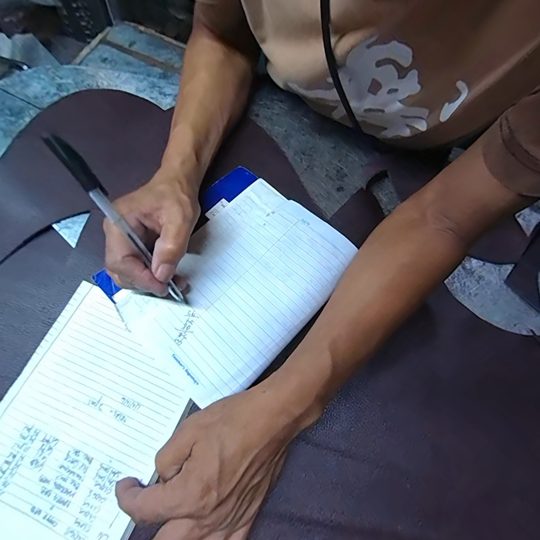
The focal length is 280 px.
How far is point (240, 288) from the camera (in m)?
0.276
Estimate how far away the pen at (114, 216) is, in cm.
22.5
